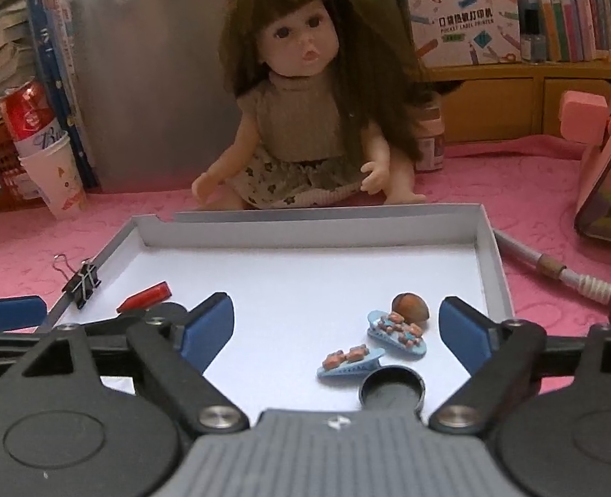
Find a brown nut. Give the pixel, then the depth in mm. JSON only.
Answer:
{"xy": [411, 306], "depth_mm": 235}

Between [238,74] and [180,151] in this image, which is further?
[180,151]

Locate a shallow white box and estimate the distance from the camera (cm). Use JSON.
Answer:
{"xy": [490, 247], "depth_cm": 24.1}

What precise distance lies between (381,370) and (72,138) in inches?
18.84

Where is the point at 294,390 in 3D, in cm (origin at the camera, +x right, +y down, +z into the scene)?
(-0.7, 8.1, 22.3)

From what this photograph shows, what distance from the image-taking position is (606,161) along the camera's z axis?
0.717ft

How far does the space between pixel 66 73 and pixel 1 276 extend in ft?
0.881

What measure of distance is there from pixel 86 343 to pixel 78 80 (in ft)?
1.626

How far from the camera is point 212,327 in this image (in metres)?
0.119

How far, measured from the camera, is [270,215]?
0.321m

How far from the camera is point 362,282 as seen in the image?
0.281m

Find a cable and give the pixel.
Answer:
(553,269)

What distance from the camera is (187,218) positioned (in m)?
0.343

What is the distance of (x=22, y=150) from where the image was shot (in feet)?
1.326

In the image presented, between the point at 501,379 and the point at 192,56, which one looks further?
the point at 192,56

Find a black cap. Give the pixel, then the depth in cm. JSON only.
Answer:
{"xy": [392, 392], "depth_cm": 20.3}

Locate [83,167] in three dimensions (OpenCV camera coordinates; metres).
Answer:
(-0.301, -0.100, 0.483)

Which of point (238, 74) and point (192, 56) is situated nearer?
point (238, 74)

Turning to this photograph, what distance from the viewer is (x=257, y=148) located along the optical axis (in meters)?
0.395

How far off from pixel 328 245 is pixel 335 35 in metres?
0.174

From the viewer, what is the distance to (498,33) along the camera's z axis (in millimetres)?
341
